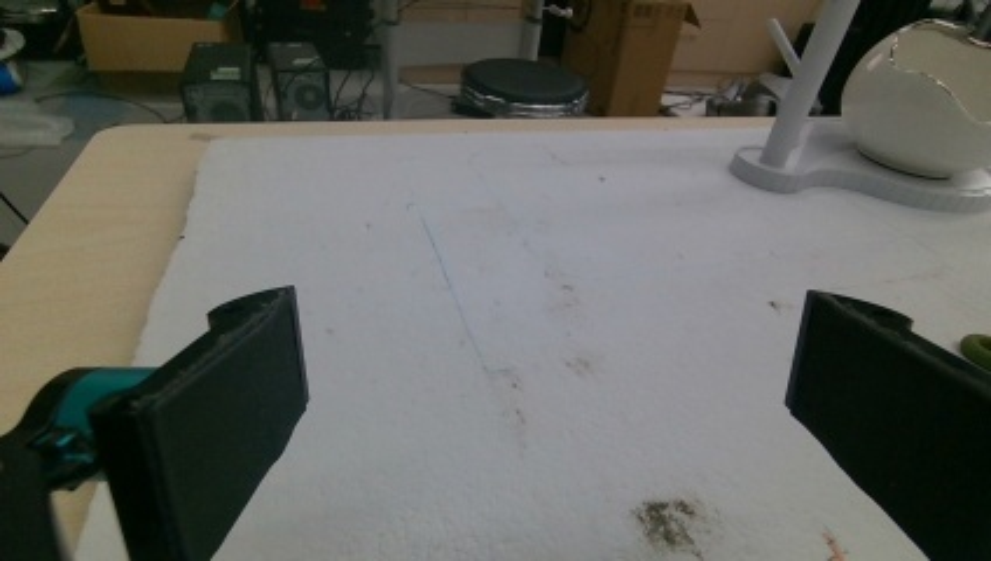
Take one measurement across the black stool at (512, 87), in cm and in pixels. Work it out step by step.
Real size ~ 29.8 cm
Edges: (461, 87), (585, 87)
Size in the image = 585 - 461 = 124 px
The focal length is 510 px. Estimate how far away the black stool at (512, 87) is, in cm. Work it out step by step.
Depth = focal length * real size / size in the image = 510 * 29.8 / 124 = 122.6 cm
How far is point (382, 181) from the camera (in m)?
0.34
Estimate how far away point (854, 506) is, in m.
0.18
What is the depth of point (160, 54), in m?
1.93
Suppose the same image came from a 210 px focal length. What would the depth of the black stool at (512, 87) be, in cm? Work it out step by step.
Depth = focal length * real size / size in the image = 210 * 29.8 / 124 = 50.5 cm
